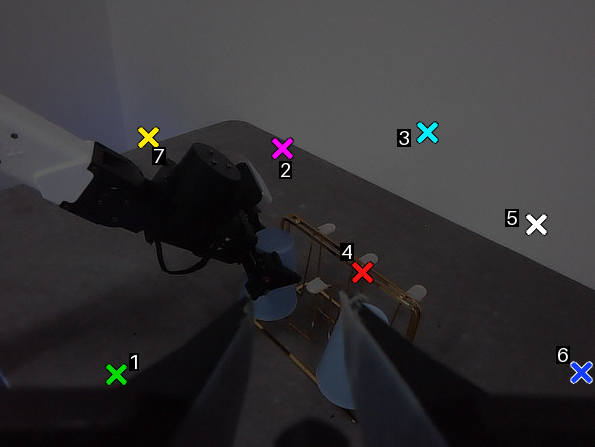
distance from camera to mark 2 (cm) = 110.3
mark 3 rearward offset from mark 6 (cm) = 22.7
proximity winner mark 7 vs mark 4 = mark 4
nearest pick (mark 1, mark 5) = mark 1
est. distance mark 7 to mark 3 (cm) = 103.6
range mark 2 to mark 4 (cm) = 62.7
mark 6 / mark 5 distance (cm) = 27.3
